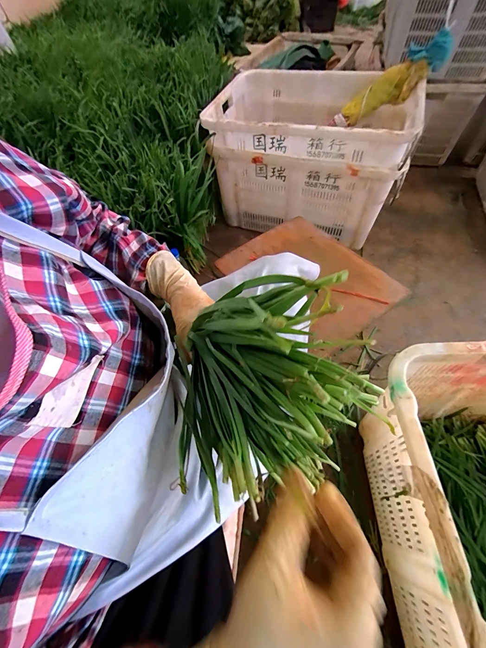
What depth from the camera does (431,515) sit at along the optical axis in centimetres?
36.7

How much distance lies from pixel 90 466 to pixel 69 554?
0.053 metres

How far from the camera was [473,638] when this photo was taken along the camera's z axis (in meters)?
0.305

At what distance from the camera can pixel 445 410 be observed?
0.691 m

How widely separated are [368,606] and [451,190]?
153.2cm

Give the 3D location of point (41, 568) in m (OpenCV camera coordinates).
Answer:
(-0.125, 0.152, 0.172)

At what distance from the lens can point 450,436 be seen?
0.658 metres

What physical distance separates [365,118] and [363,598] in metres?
1.302

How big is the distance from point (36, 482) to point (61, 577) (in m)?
0.062

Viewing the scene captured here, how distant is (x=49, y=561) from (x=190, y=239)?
0.816 m

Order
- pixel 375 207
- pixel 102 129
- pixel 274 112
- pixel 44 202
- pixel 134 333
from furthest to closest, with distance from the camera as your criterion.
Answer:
pixel 274 112 > pixel 375 207 > pixel 102 129 > pixel 134 333 > pixel 44 202

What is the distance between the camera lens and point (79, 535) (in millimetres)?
187

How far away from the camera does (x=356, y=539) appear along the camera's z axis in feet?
0.603

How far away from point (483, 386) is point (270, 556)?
667mm

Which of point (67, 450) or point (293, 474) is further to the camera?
point (67, 450)

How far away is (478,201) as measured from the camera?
3.785 ft

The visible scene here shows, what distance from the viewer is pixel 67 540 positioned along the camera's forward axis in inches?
7.09

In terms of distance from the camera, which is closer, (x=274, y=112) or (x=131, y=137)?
(x=131, y=137)

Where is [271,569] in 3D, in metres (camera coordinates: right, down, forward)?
(0.017, 0.146, 0.165)

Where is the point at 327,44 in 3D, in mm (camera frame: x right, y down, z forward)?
(423, -1406, 1397)

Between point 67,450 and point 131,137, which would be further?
point 131,137

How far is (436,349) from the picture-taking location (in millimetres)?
491

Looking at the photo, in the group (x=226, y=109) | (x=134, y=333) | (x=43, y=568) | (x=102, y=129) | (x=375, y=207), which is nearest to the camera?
(x=43, y=568)
